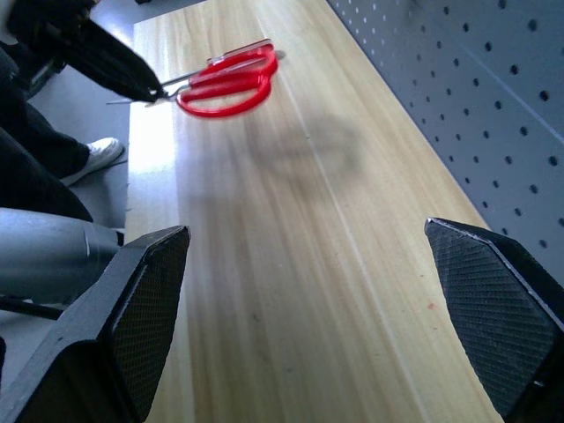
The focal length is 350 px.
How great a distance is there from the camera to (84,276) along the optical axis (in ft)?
1.35

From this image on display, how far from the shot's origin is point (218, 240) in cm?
29.9

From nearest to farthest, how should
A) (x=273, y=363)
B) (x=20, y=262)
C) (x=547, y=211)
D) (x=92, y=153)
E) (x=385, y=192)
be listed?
(x=547, y=211) → (x=273, y=363) → (x=385, y=192) → (x=20, y=262) → (x=92, y=153)

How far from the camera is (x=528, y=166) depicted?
8.11 inches

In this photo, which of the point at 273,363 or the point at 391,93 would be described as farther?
the point at 391,93

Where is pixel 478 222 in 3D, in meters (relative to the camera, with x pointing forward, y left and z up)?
(0.263, -0.152, -0.010)

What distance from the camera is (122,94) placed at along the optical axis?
339 mm

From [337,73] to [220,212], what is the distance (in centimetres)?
21.4

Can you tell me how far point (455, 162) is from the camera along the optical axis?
0.28 metres

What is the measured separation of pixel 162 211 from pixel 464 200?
0.27 m

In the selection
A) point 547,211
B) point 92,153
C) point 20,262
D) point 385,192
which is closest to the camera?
point 547,211

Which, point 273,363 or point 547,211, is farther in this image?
point 273,363

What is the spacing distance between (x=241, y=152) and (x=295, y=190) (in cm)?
7.8

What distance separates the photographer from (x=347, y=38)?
431 millimetres

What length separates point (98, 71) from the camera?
300mm

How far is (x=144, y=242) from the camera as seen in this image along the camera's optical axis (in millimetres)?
81

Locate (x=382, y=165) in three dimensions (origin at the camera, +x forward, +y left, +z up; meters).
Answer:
(0.311, -0.093, 0.040)

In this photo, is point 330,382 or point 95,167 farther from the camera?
point 95,167

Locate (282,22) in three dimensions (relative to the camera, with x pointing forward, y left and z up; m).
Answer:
(0.483, -0.005, 0.262)

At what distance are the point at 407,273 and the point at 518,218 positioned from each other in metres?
0.08

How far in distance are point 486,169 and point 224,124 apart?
0.26m

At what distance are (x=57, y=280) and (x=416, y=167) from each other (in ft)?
1.31

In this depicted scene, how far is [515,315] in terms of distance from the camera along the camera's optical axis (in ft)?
0.22
